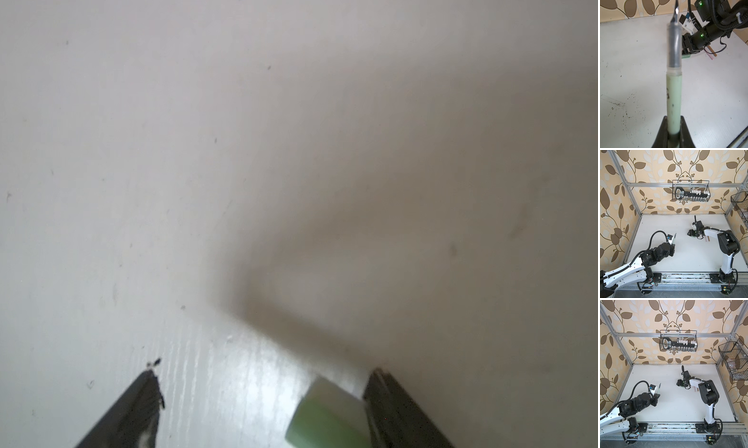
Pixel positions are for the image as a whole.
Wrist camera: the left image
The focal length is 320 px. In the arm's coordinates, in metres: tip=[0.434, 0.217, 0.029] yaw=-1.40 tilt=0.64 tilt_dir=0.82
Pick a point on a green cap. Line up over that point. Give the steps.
Green cap: pixel (329, 428)
Where the gripper would land: (282, 362)
Error right in the picture ≈ 0.018 m
Error up in the picture ≈ -0.013 m
Picture right, in the arm's axes = (cos(yaw), sin(yaw)) = (cos(-1.40), sin(-1.40)) = (0.170, -0.985)
Picture up, in the arm's axes = (-sin(yaw), cos(yaw)) = (0.985, 0.170)
Move = error right × picture right + error up × picture up = 0.018 × (0.170, -0.985) + (-0.013) × (0.985, 0.170) = (-0.010, -0.020) m
Goal = tip + move = (0.434, 0.217) + (-0.010, -0.020) = (0.424, 0.197) m
Distance to move = √((-0.010)² + (-0.020)²) = 0.022 m
Lined up before the move (within 0.02 m)? 0.022 ≥ 0.02, so no
